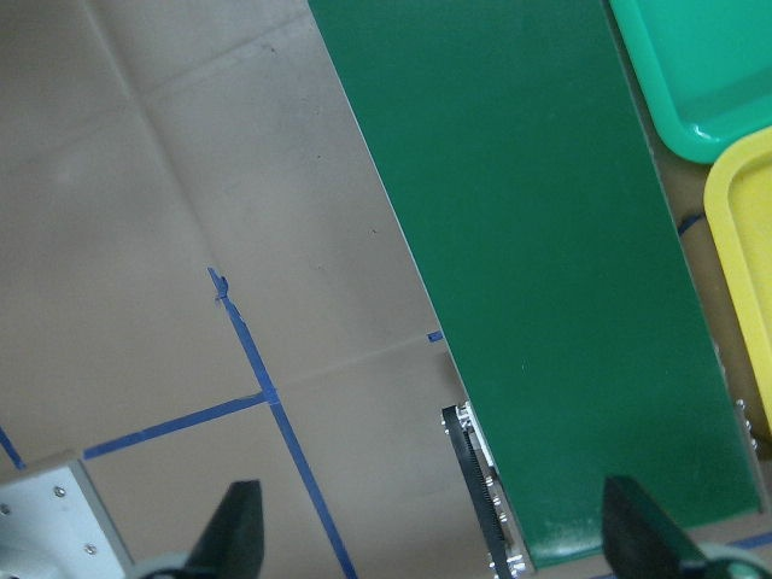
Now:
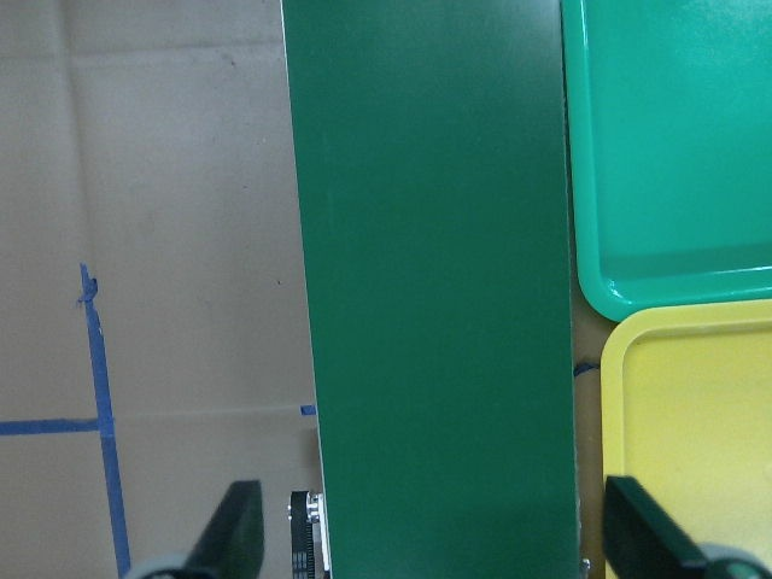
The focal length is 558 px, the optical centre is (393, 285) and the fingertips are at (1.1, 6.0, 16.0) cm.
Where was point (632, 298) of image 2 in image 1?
[720, 134]
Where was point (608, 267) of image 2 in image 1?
[686, 111]
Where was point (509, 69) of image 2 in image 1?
out of view
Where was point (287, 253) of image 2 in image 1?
[374, 203]
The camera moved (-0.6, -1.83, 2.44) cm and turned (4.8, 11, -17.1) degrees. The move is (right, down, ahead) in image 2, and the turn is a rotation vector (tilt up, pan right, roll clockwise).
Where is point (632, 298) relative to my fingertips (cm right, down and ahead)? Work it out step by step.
In image 1: (720, 134)
Lens distortion: small
With the camera's turn undone = (720, 134) rotated by (-4.8, -11, 17.1) degrees = (607, 271)
Disparity in y = 271 − 298 = -27 px
Pixels from centre = 271 − 285 = -14 px
Depth = (focal length × move down − pixels from centre × move ahead) / disparity = (558 × (-1.83) − (-14) × 2.44) / (-27) = (-1021.14 − (-34.16)) / (-27) = -986.98 / (-27) = 36.6 cm
Right of the camera = (x − centre x) × depth / focal length = (632 − 393) × 36.6 / 558 = 15.7 cm
Down from the camera = (y − centre y) × depth / focal length = (298 − 285) × 36.6 / 558 = 0.9 cm
From the fingertips = (right, down, depth) − fingertips = (15.7, 0.9, 36.6) − (1.1, 6.0, 16.0) = (14.6, -5.1, 20.6) cm
Between the fingers? no
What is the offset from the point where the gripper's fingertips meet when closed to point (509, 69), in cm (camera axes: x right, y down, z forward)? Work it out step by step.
In image 1: out of view, so can't triangulate
Depth ≈ 29.9 cm
Right of the camera = (x − centre x) × depth / focal length = (509 − 393) × 29.9 / 558 = 6.2 cm
Down from the camera = (y − centre y) × depth / focal length = (69 − 285) × 29.9 / 558 = -11.6 cm
From the fingertips = (right, down, depth) − fingertips = (6.2, -11.6, 29.9) − (1.1, 6.0, 16.0) = (5.1, -17.6, 13.9) cm
Between the fingers? no
